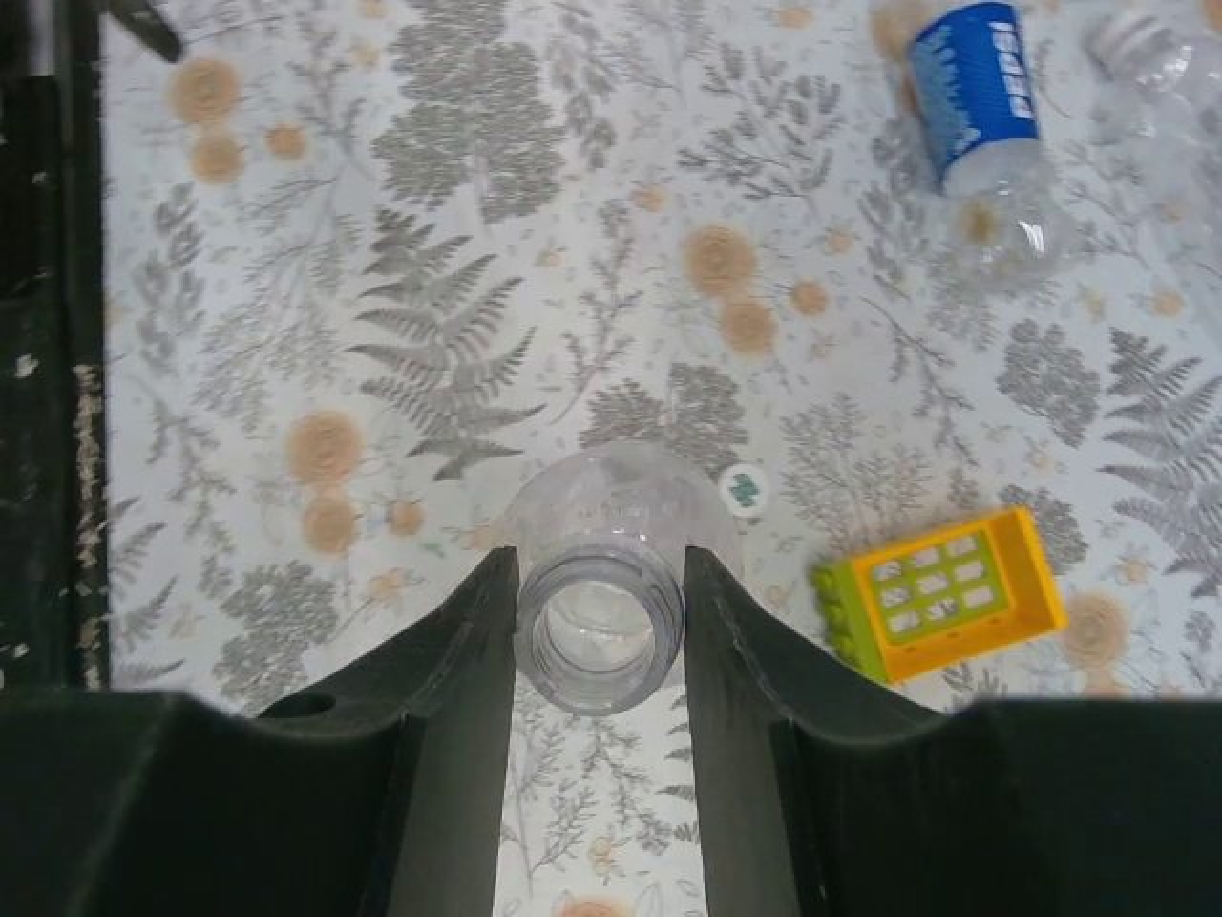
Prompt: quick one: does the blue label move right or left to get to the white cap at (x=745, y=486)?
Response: left

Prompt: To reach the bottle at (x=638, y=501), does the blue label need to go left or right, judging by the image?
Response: left

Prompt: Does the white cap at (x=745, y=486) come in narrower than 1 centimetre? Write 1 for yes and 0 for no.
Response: 0

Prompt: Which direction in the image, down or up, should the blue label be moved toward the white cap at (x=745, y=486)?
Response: down

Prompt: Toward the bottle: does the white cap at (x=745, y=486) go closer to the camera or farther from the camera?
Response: closer

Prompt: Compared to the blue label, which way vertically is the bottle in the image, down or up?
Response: down

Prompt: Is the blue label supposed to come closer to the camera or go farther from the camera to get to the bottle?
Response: closer

